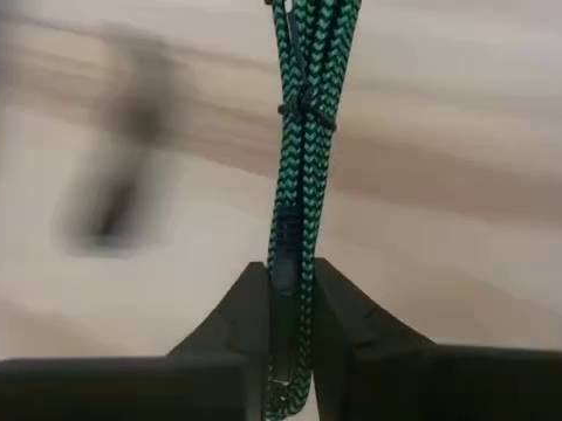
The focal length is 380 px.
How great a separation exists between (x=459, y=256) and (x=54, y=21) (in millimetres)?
263

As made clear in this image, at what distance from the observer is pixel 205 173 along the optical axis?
0.636 feet

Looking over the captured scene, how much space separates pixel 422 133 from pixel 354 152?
30mm

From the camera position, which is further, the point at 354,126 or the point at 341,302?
the point at 354,126

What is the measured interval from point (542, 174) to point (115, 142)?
0.205 meters

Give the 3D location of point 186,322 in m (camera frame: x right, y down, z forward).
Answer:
(-0.049, 0.057, 0.191)

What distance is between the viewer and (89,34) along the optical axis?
0.713 feet

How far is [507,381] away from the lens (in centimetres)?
3.8

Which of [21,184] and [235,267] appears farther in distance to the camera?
[21,184]

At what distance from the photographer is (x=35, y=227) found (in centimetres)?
21.7

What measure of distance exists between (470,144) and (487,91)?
2.3 centimetres

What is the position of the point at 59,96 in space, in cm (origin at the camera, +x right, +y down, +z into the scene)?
(-13.6, -7.0, 22.0)

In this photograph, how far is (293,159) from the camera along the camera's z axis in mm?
91

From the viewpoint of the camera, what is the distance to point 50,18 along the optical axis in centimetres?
22.5

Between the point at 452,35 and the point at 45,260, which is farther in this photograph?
the point at 45,260

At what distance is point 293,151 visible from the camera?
0.091 meters

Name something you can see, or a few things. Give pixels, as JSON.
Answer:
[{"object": "coiled green-and-black braided USB cable", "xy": [301, 105]}]

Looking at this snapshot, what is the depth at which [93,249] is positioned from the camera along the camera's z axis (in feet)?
0.678
